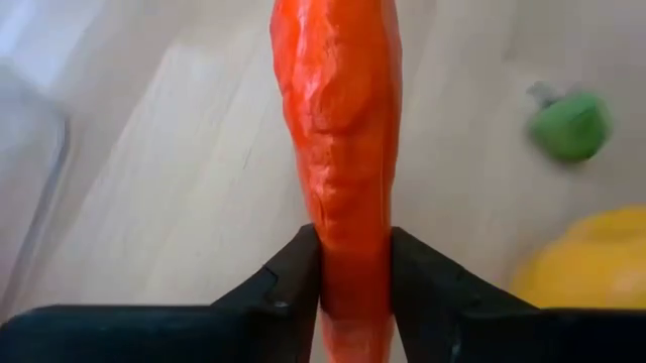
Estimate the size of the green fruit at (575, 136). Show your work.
Actual size ≈ 3.4 cm
Opposite edges: (558, 101), (587, 158)
Size in the image = sqrt((587 - 558)^2 + (158 - 101)^2) = 64 px
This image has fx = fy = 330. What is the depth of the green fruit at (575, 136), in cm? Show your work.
Distance from the camera = focal length * actual size / size in the image = 330 * 3.4 / 64 = 17.5 cm
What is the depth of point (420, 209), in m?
0.17
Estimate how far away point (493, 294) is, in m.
0.06
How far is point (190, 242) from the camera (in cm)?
16.1
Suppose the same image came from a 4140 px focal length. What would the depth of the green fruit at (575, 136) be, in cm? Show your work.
Distance from the camera = focal length * actual size / size in the image = 4140 * 3.4 / 64 = 219.9 cm
